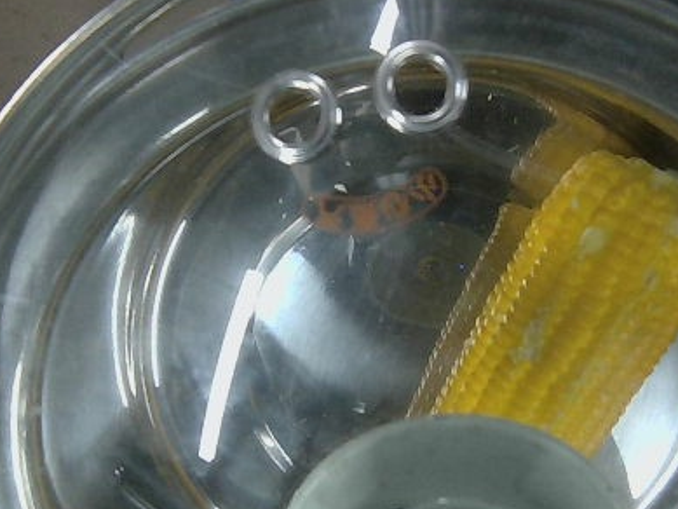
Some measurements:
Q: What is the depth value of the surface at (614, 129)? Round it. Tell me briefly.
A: I'd estimate 23 cm.
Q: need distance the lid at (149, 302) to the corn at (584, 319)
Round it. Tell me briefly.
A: Around 13 cm.
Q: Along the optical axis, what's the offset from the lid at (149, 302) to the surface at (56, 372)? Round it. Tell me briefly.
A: Looks like -4 cm.
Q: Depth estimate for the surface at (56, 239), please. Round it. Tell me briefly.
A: Approximately 20 cm.
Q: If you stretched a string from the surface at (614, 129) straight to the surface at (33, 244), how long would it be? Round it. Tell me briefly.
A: Around 16 cm, point to point.
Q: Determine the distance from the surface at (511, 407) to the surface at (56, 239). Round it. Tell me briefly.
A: Roughly 13 cm.
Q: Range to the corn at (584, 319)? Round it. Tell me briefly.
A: Approximately 22 cm.
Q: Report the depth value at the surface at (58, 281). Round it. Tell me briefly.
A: Close to 21 cm.
